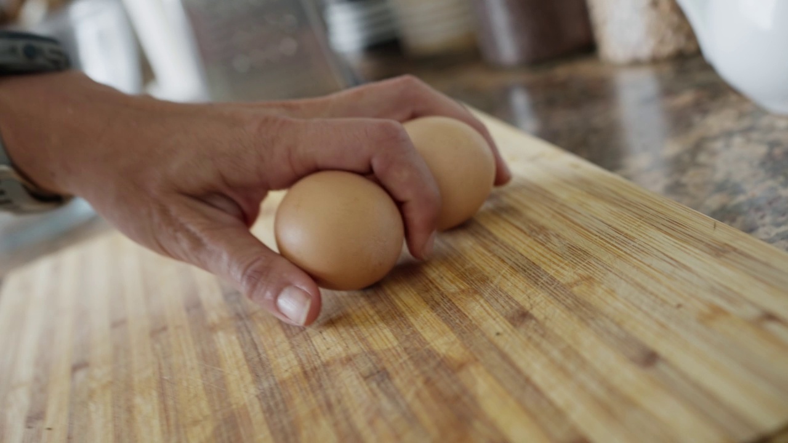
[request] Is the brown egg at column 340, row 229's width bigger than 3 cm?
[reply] Yes
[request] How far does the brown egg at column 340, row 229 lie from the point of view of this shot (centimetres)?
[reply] Approx. 31.0 cm
